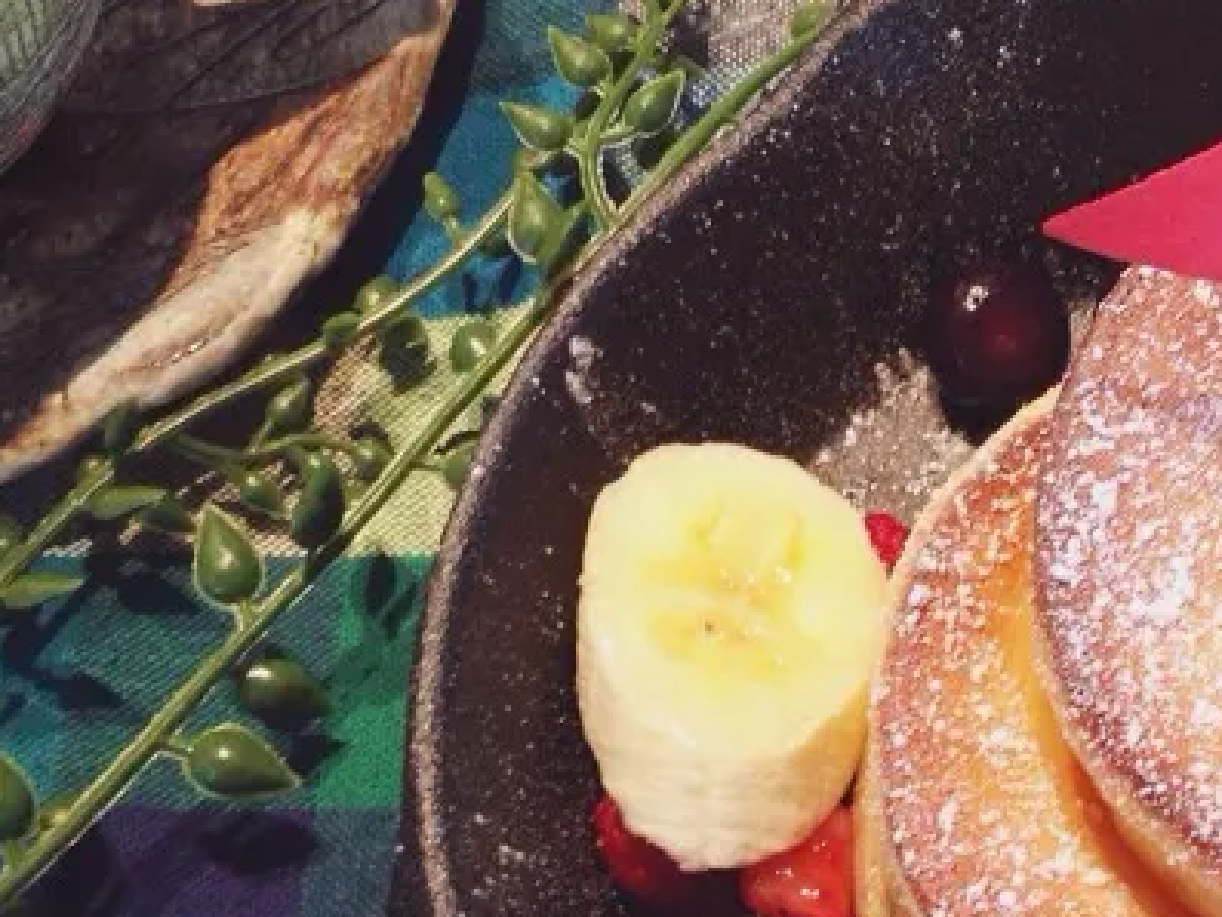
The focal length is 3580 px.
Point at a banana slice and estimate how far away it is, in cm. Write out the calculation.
Position in the image: (727, 650)
Edges: (724, 444), (727, 863)
Size in the image = √((727 − 724)² + (863 − 444)²) = 419 px
Actual size ≈ 4.0 cm
Distance from the camera = focal length × actual size / size in the image = 3580 × 4.0 / 419 = 34.2 cm
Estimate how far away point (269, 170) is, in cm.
37.6
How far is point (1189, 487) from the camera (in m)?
0.317
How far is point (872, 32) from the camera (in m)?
0.346
